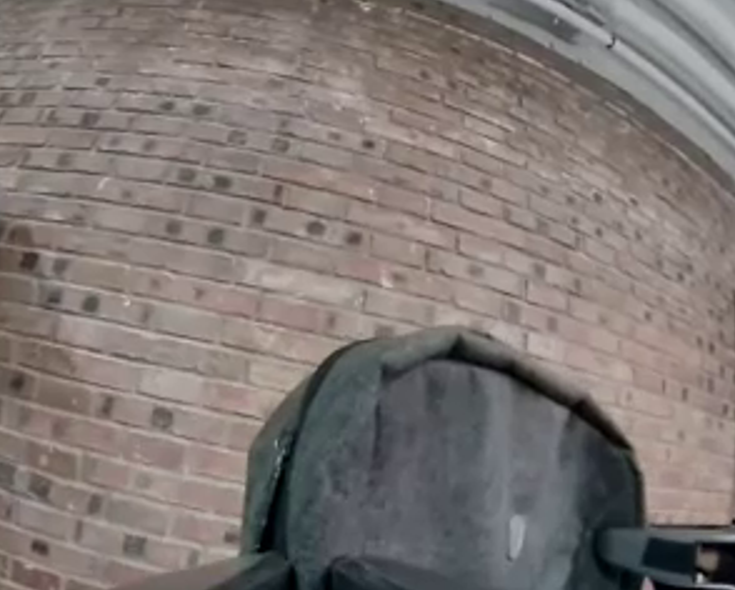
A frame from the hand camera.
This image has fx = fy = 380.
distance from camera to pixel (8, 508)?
0.420 meters
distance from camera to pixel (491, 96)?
1.038 meters
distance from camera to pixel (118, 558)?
0.457 meters
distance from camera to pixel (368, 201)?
0.804 meters
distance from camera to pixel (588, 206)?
1.009 meters
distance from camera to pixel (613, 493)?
0.201 meters
